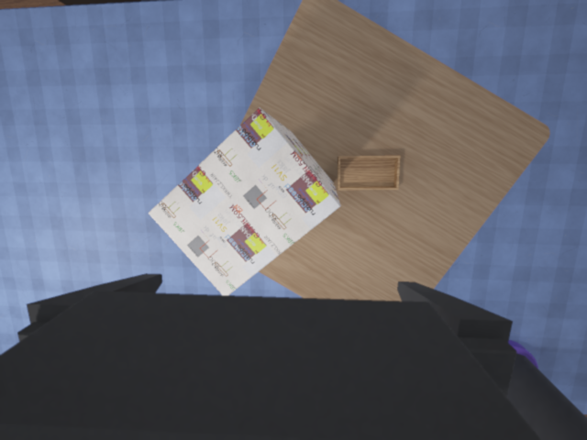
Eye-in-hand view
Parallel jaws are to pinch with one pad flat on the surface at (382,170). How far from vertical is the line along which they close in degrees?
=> About 0 deg
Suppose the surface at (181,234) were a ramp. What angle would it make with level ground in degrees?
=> About 0 deg
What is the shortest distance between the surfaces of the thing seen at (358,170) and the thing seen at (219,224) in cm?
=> About 0.6cm
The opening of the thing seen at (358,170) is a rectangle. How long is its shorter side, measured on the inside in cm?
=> About 4.2cm
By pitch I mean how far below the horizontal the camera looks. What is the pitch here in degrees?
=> About 77 deg
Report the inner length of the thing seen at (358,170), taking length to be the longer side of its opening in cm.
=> About 8.0cm
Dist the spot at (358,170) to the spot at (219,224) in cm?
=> About 26.1cm
